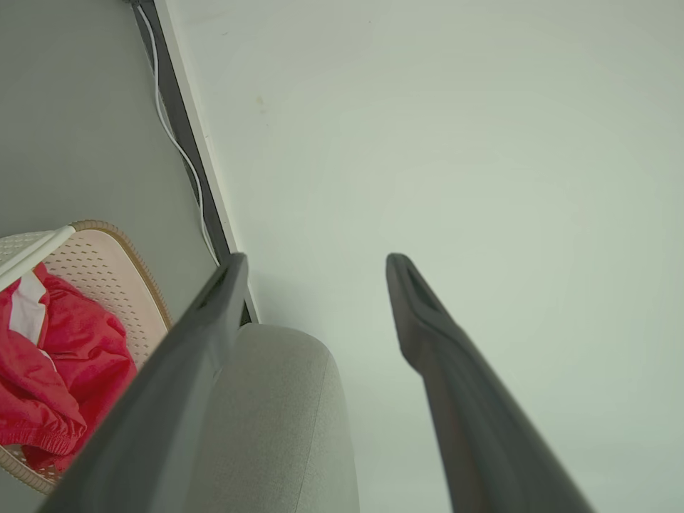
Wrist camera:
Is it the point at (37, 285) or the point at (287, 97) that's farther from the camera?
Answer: the point at (287, 97)
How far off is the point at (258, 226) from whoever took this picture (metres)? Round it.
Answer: 0.74 m
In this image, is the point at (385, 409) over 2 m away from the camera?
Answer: no
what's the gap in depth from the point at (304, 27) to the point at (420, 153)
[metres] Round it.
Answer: 0.09 m
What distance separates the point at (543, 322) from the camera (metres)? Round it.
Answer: 0.76 m
